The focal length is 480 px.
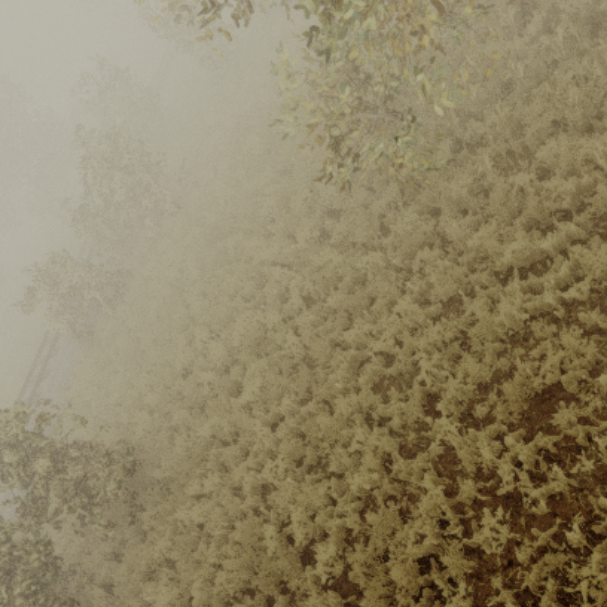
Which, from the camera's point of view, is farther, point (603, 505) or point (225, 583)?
point (225, 583)

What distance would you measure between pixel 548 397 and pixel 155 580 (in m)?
8.28

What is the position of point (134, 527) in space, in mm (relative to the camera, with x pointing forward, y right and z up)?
(10144, -3833, -5073)

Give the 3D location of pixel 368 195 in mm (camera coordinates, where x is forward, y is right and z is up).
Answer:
(10743, 1391, 2273)

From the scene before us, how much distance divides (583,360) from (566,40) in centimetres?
596

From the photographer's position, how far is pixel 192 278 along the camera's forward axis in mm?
14488

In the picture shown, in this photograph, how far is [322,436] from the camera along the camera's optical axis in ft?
24.7

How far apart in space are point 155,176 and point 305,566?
597 inches

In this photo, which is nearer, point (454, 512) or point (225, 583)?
point (454, 512)

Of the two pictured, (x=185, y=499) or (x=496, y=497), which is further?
(x=185, y=499)

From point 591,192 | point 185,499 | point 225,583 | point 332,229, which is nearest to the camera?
point 591,192

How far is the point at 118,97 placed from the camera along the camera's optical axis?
908 inches

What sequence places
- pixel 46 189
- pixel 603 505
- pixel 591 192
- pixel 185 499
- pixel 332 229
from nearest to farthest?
pixel 603 505 < pixel 591 192 < pixel 185 499 < pixel 332 229 < pixel 46 189

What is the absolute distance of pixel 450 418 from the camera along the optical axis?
6.51 m

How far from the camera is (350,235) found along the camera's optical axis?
32.0 ft

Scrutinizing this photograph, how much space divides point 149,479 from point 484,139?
996 cm

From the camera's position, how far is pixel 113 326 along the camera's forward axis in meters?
17.3

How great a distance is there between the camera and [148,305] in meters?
15.9

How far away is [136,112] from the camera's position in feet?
78.7

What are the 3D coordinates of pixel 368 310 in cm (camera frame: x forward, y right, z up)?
(905, 121, -16)

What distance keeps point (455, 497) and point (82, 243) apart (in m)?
25.0

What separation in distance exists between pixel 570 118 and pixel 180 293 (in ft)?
35.1

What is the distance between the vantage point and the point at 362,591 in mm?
6256
